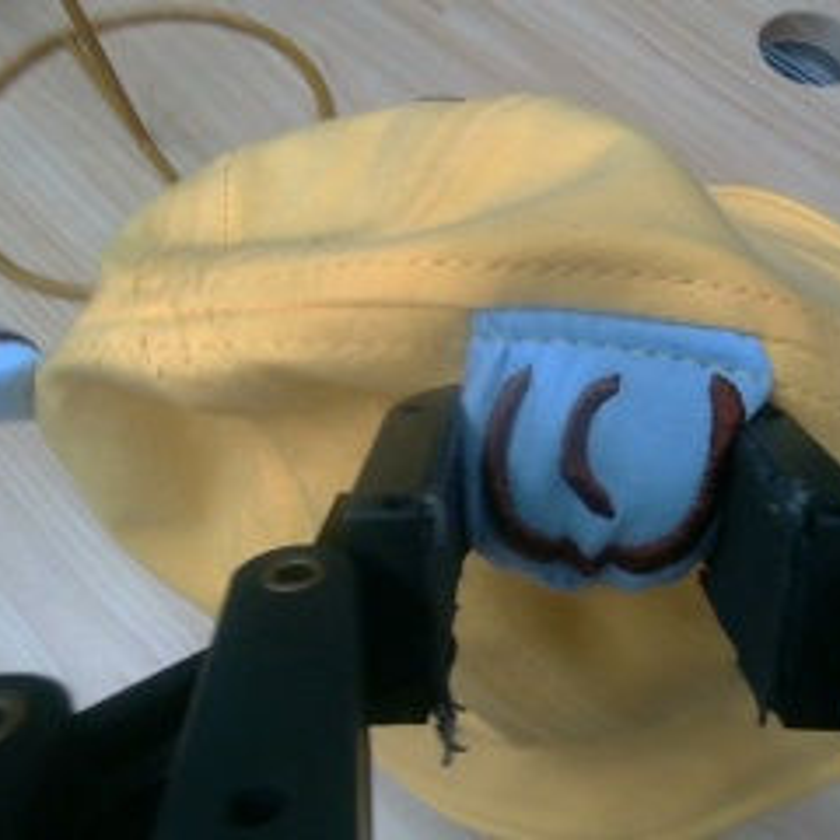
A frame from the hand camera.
(1) Turning the camera which way, left or right, would fail to move the light blue ear toward the centre of the frame?
Solution: Left.
(2) Would a gripper nudging the light blue ear straight to the image's vertical midline push it right or left?
Solution: Left.
(3) Picture a shutter sliding up over the image from the bottom. Which gets covered first: the yellow hat or the light blue ear?
Solution: The light blue ear.
